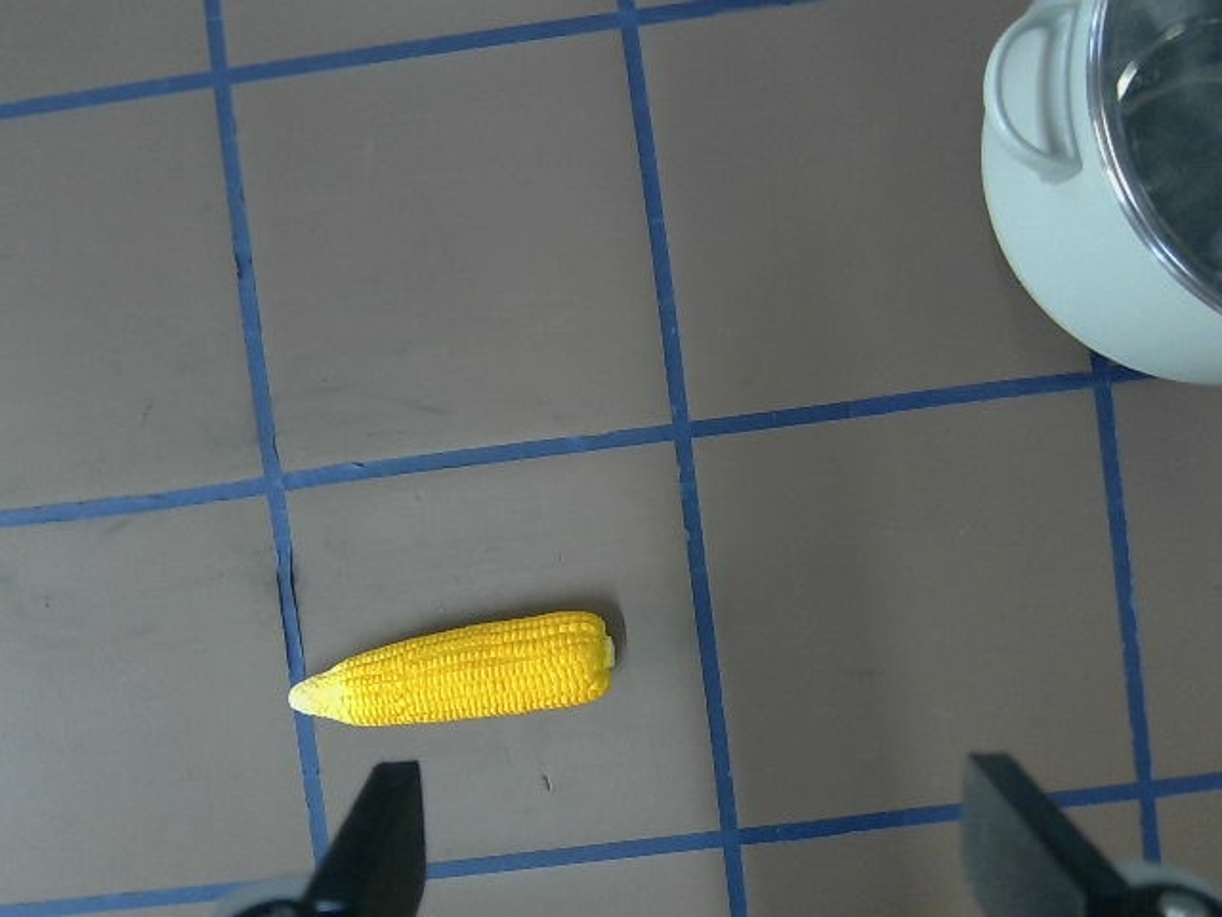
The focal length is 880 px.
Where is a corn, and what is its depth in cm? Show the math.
Pixel: (545, 660)
Endpoints: (289, 702), (613, 651)
Size in the image = sqrt((613 - 289)^2 + (702 - 651)^2) = 328 px
Physical size ≈ 18.7 cm
Distance = focal length * physical size / size in the image = 880 * 18.7 / 328 = 50.2 cm
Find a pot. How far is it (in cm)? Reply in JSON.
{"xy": [1100, 151], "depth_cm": 36.4}
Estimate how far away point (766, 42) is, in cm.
50.3
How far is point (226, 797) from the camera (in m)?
0.523
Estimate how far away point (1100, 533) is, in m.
0.503
